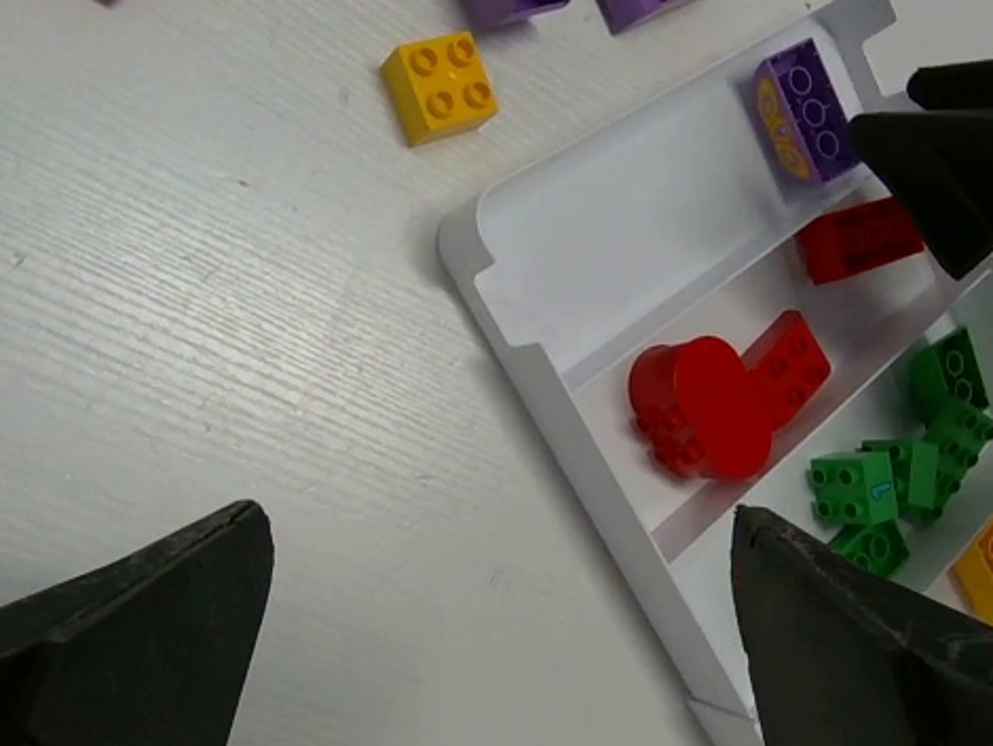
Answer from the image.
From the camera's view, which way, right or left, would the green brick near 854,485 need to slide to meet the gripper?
left
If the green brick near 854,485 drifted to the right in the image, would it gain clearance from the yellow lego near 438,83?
yes
